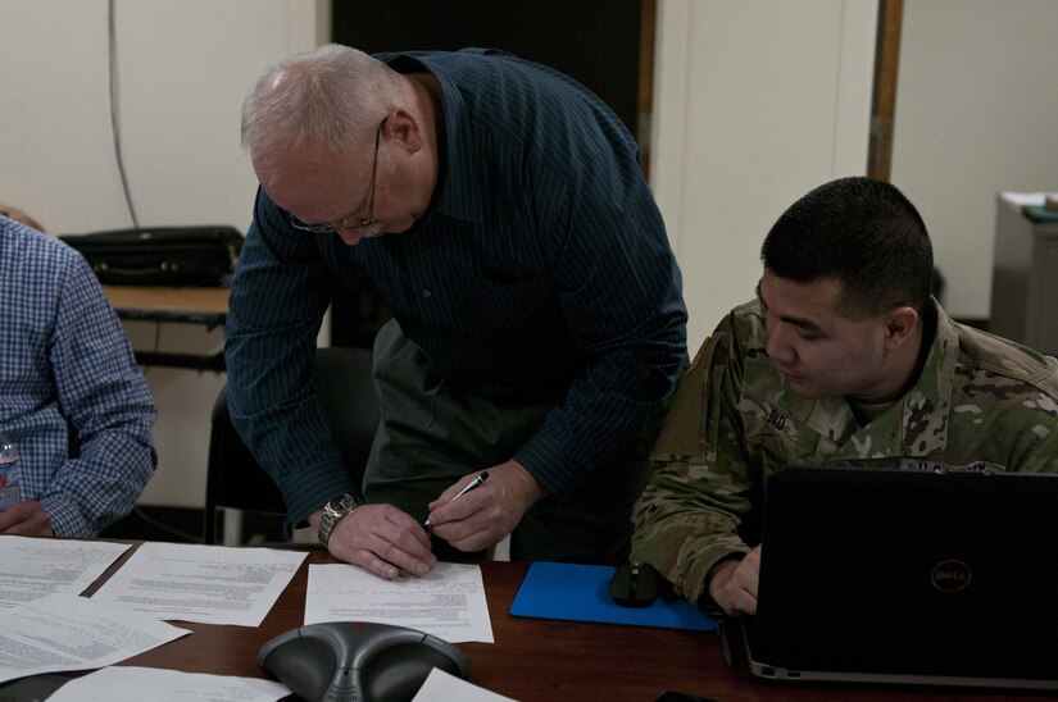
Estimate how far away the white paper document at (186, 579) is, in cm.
134.7
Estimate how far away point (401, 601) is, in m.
1.303
